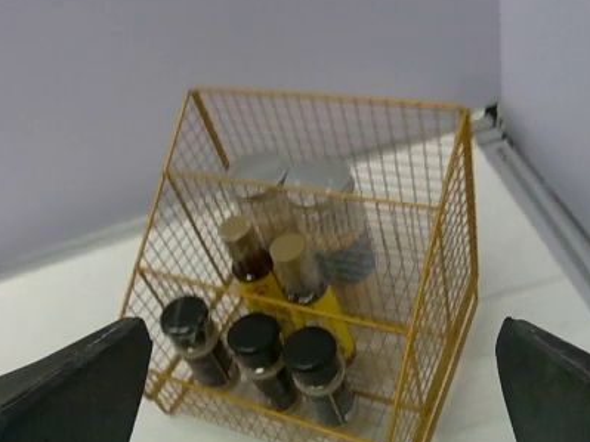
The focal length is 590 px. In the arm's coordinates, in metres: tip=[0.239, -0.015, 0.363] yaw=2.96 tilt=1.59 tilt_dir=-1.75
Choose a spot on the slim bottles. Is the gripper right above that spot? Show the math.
Slim bottles: at (295, 272)
Spot straight below the gripper: below the image
Offset right in the image: about -0.069 m
Offset up in the image: about 0.191 m
Image right, in the arm's axes = (cos(yaw), sin(yaw)) = (cos(2.96), sin(2.96)) = (-0.984, 0.181)
Image up, in the arm's axes = (-sin(yaw), cos(yaw)) = (-0.181, -0.984)
Move = offset right * image right + offset up * image up = -0.069 * (-0.984, 0.181) + 0.191 * (-0.181, -0.984) = (0.033, -0.200) m
Target = tip + move = (0.239, -0.015) + (0.033, -0.200) = (0.272, -0.215) m
Length of the move = sqrt(0.033^2 + (-0.200)^2) = 0.203 m
Lined up (within 0.02 m)? 0.203 >= 0.02, so no
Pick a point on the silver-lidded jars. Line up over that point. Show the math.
Silver-lidded jars: at (321, 184)
Spot straight below the gripper: below the image
Offset right in the image: about -0.046 m
Offset up in the image: about 0.267 m
Image right, in the arm's axes = (cos(yaw), sin(yaw)) = (cos(2.96), sin(2.96)) = (-0.984, 0.181)
Image up, in the arm's axes = (-sin(yaw), cos(yaw)) = (-0.181, -0.984)
Move = offset right * image right + offset up * image up = -0.046 * (-0.984, 0.181) + 0.267 * (-0.181, -0.984) = (-0.003, -0.271) m
Target = tip + move = (0.239, -0.015) + (-0.003, -0.271) = (0.236, -0.286) m
Length of the move = sqrt((-0.003)^2 + (-0.271)^2) = 0.271 m
Already lined up (within 0.02 m)? 0.271 >= 0.02, so no
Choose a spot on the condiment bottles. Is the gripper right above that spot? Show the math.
Condiment bottles: at (255, 343)
Spot straight below the gripper: below the image
Offset right in the image: about -0.106 m
Offset up in the image: about 0.153 m
Image right, in the arm's axes = (cos(yaw), sin(yaw)) = (cos(2.96), sin(2.96)) = (-0.984, 0.181)
Image up, in the arm's axes = (-sin(yaw), cos(yaw)) = (-0.181, -0.984)
Move = offset right * image right + offset up * image up = -0.106 * (-0.984, 0.181) + 0.153 * (-0.181, -0.984) = (0.077, -0.170) m
Target = tip + move = (0.239, -0.015) + (0.077, -0.170) = (0.316, -0.185) m
Length of the move = sqrt(0.077^2 + (-0.170)^2) = 0.187 m
Lined up (within 0.02 m)? 0.187 >= 0.02, so no
